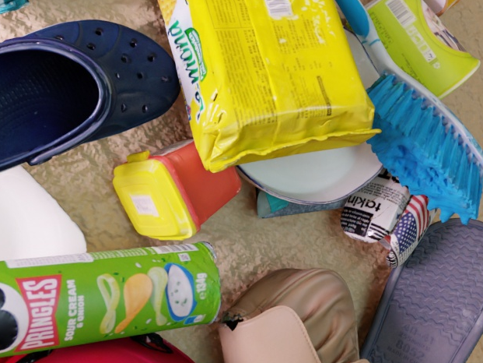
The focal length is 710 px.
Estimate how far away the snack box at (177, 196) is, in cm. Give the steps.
Edges: (112, 183), (241, 183)
Physical size ≈ 11.3 cm
Size in the image = 241 − 112 = 129 px
Depth = focal length × physical size / size in the image = 710 × 11.3 / 129 = 62.2 cm
